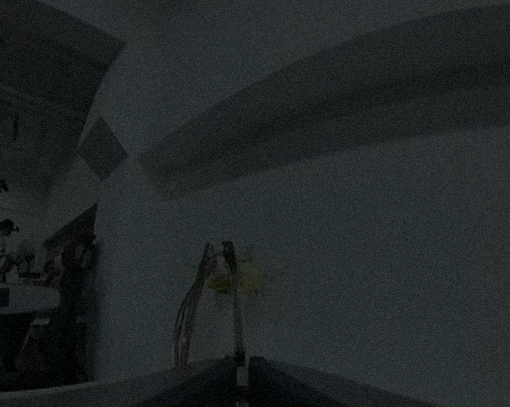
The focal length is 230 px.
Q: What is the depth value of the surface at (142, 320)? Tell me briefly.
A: Roughly 31.3 inches.
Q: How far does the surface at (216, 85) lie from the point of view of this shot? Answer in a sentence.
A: The camera is 26.3 inches from the surface at (216, 85).
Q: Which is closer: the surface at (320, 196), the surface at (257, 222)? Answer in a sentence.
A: The surface at (320, 196) is in front.
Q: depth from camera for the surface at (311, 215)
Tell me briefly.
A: Approximately 21.7 inches.
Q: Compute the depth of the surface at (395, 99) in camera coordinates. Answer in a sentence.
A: It's about 19.5 inches away.
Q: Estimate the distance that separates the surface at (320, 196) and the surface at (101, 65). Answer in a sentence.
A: My estimate is 115.6 inches.
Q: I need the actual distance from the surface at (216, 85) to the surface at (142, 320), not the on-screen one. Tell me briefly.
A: 34.8 inches or so.
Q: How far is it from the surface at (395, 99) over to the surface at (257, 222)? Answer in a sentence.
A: My estimate is 18.3 inches.
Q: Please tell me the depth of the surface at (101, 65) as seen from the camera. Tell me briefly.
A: 86.7 inches from the camera.
